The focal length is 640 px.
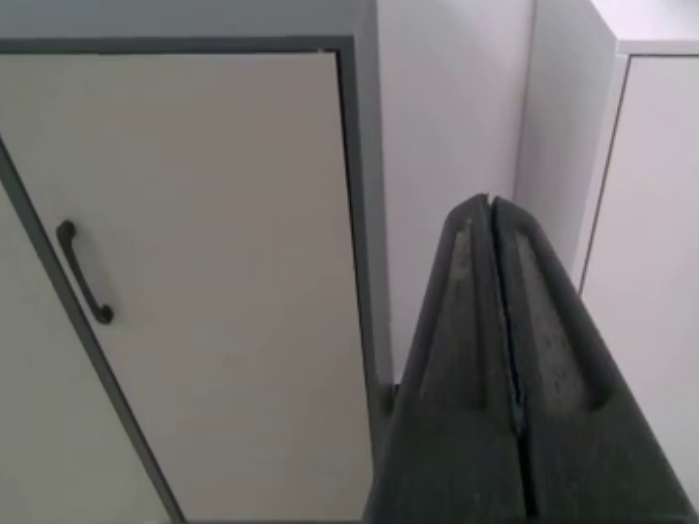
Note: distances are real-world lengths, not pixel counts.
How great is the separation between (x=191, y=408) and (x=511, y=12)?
434 millimetres

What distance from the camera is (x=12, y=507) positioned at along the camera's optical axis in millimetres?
669

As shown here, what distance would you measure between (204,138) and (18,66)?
0.331 feet

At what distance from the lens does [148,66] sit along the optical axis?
0.359 m

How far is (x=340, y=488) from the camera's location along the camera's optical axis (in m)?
0.633

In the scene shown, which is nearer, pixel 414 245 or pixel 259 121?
pixel 259 121

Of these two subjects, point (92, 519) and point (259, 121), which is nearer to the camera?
point (259, 121)

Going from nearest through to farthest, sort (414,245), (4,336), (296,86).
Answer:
(296,86)
(4,336)
(414,245)

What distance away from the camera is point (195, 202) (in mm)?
419

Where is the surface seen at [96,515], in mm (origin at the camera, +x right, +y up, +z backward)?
(-248, -252, -675)

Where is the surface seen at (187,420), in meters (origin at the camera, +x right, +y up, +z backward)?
(-0.136, -0.136, -0.570)

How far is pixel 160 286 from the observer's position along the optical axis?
0.468 meters

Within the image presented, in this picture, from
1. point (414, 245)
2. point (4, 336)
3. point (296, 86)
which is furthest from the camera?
point (414, 245)

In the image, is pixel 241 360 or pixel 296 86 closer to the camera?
pixel 296 86

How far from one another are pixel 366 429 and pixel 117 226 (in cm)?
27.6

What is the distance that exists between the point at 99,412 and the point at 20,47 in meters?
0.318

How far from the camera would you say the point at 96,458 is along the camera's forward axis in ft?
2.004

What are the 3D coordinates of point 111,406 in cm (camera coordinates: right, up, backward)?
(-19.4, -12.0, -56.0)

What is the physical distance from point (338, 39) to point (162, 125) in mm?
116

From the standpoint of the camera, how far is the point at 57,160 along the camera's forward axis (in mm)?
402

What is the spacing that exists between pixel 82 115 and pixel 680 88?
340 mm

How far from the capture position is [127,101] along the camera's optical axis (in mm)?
374

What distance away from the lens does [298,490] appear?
25.09 inches
